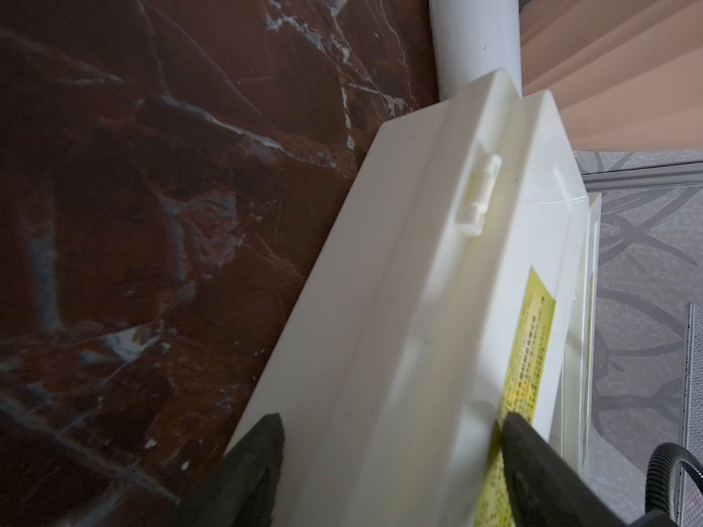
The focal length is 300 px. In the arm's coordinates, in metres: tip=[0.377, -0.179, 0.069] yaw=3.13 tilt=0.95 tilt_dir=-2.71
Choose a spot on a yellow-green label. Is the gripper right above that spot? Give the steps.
Yellow-green label: pixel (524, 372)
Spot straight below the gripper: (390, 429)
Error right in the picture ≈ 0.039 m
Error up in the picture ≈ 0.012 m
Picture right, in the arm's axes = (cos(yaw), sin(yaw)) = (cos(3.13), sin(3.13)) = (-1.000, 0.012)
Picture up, in the arm's axes = (-sin(yaw), cos(yaw)) = (-0.012, -1.000)
Move = error right × picture right + error up × picture up = 0.039 × (-1.000, 0.012) + 0.012 × (-0.012, -1.000) = (-0.039, -0.012) m
Target = tip + move = (0.377, -0.179) + (-0.039, -0.012) = (0.338, -0.191) m
Length of the move = √((-0.039)² + (-0.012)²) = 0.041 m
Lined up (within 0.02 m)? 0.041 ≥ 0.02, so no
